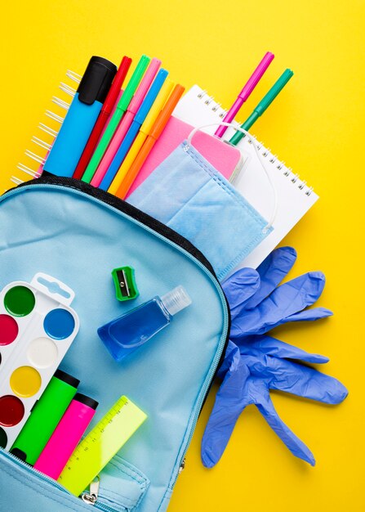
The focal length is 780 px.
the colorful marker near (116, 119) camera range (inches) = 24.4
